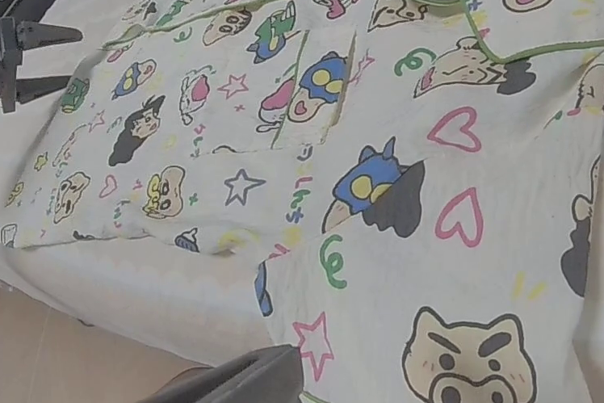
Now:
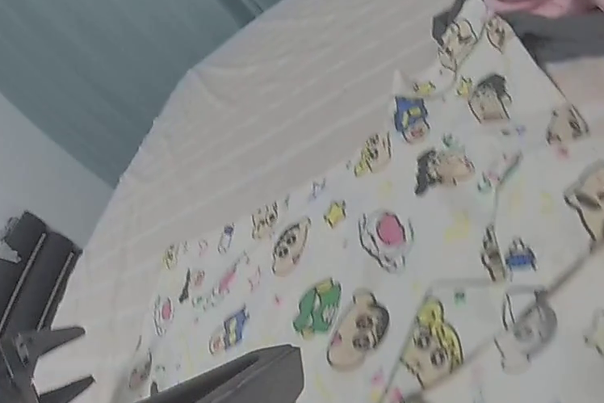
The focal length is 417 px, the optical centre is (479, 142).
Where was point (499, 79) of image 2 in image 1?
out of view
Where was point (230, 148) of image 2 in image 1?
out of view
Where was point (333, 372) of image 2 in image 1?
out of view
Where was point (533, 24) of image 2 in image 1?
out of view
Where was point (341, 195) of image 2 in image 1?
out of view
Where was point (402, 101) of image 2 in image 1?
out of view
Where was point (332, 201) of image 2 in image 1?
out of view
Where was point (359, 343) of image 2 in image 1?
out of view
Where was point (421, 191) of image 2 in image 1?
out of view
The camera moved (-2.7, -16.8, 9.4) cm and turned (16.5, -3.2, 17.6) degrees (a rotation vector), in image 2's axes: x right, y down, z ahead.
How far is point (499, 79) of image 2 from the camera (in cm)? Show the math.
Same point in image 1: out of view, so can't triangulate
Depth ≈ 35.3 cm
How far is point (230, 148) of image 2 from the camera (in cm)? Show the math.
Same point in image 1: out of view, so can't triangulate
Depth ≈ 60.5 cm
